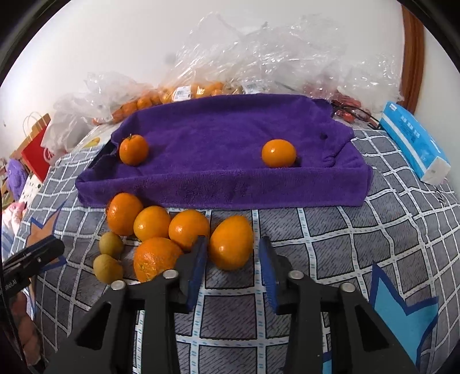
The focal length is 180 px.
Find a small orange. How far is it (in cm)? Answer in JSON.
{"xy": [278, 152], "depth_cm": 16.7}
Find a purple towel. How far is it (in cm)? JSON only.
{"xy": [203, 161], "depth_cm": 20.2}
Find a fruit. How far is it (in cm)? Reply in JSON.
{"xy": [157, 255], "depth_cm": 10.3}
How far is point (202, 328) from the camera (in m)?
0.093
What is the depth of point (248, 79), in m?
0.298
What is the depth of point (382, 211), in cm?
13.7
